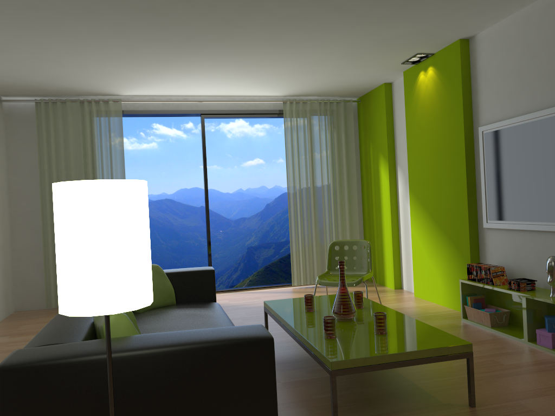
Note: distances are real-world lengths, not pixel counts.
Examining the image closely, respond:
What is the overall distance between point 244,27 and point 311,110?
2.79 metres

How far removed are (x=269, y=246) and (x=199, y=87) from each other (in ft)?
24.3

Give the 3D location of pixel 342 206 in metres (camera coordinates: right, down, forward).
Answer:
(0.91, -0.02, 6.79)

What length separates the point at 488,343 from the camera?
12.1ft

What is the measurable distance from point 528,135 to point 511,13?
3.42 feet

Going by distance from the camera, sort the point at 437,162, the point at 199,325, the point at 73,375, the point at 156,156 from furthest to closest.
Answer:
the point at 156,156, the point at 437,162, the point at 199,325, the point at 73,375

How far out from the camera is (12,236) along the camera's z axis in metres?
5.92

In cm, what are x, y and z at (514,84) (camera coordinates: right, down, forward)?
(198, -103, 402)

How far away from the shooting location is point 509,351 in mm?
3492

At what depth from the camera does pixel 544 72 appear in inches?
146

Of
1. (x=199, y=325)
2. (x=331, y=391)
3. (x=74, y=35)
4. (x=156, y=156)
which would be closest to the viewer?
(x=331, y=391)

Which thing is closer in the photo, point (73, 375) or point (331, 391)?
point (73, 375)

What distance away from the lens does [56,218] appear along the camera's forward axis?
4.72 feet

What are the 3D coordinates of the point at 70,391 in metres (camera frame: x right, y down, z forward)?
(-0.75, 0.66, 1.73)

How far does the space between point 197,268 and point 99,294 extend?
282 centimetres

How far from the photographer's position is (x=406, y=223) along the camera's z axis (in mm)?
5934

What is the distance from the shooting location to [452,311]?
4.78m

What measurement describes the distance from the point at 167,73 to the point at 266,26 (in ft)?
5.36

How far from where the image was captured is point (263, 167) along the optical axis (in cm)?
1279

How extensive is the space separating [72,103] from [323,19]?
3590 millimetres

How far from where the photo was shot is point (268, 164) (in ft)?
41.9

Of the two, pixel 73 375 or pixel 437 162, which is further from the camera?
pixel 437 162
